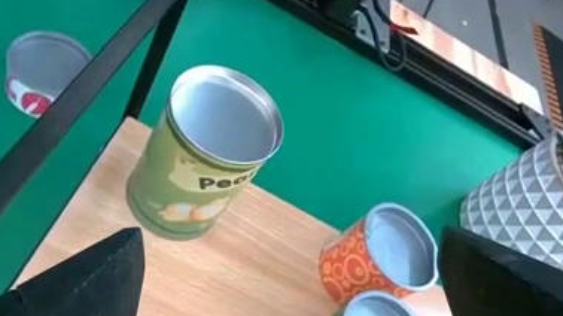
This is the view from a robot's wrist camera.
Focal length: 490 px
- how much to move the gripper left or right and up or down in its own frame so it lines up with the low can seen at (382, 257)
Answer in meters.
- 0.074 m right / 0.115 m down
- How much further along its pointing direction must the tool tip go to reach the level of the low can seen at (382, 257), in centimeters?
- about 19.2 cm
